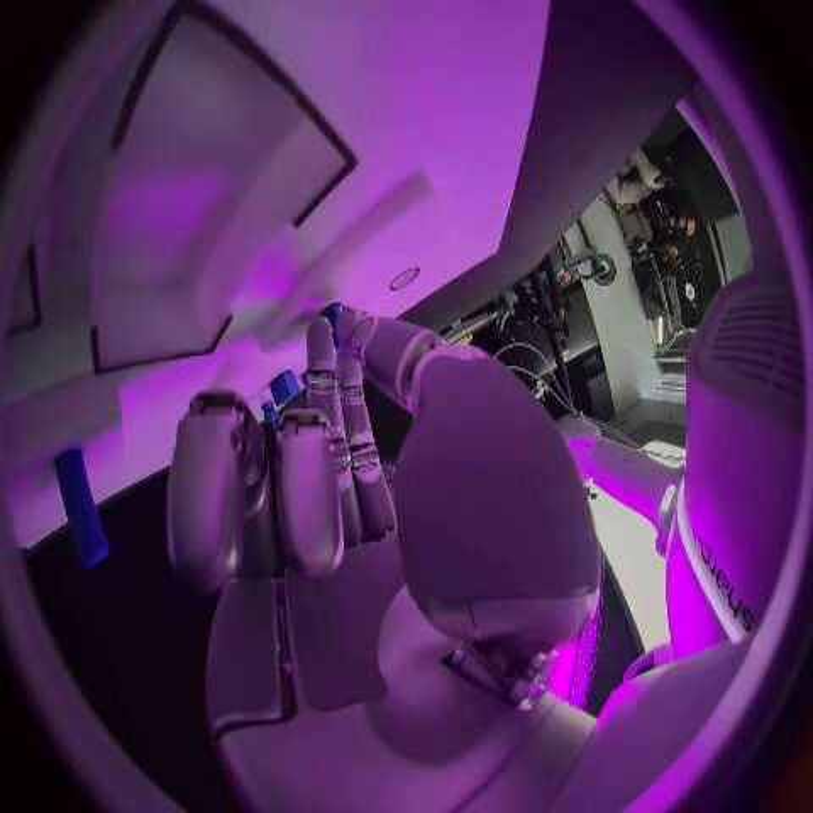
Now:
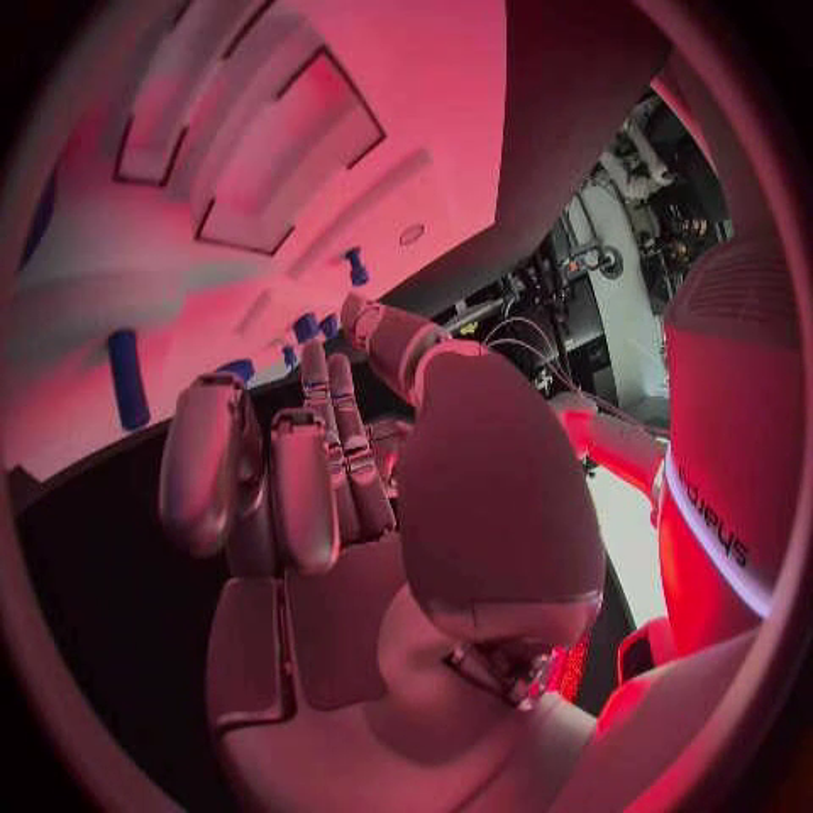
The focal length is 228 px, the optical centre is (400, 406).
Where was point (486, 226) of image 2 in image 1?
[489, 255]
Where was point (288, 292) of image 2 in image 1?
[255, 356]
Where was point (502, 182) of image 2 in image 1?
[511, 208]
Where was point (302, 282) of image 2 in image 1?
[271, 346]
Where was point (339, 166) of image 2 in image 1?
[281, 224]
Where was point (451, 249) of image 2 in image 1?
[448, 282]
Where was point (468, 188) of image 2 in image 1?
[472, 219]
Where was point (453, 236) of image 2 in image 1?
[451, 270]
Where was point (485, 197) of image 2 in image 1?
[490, 226]
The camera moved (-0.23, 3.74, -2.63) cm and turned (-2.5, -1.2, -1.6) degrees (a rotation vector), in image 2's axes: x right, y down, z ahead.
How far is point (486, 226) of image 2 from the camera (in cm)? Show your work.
In image 1: (489, 255)
Lens distortion: too large to triangulate
Depth ≈ 22.3 cm
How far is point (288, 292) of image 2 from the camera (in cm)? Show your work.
In image 1: (255, 356)
Lens distortion: too large to triangulate
Depth ≈ 15.6 cm
